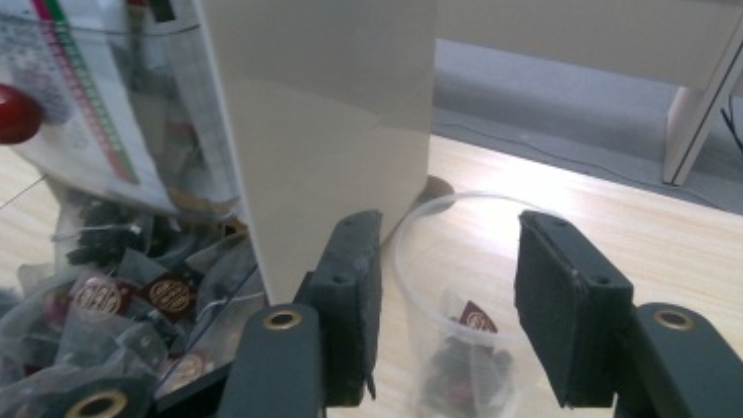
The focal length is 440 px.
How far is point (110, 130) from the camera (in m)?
0.125
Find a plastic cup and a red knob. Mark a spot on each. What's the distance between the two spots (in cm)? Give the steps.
Plastic cup: pixel (459, 232), depth ~ 17.5 cm
Red knob: pixel (11, 110), depth ~ 12.3 cm
Difference in the image plane ~ 13.6 cm
Depth difference = 17.5 - 12.3 = 5.2 cm
Distance = sqrt(difference in the image plane**2 + depth difference**2) = sqrt(13.6**2 + 5.2**2) = 14.6 cm
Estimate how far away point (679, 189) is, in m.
1.419
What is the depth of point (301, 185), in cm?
16.2
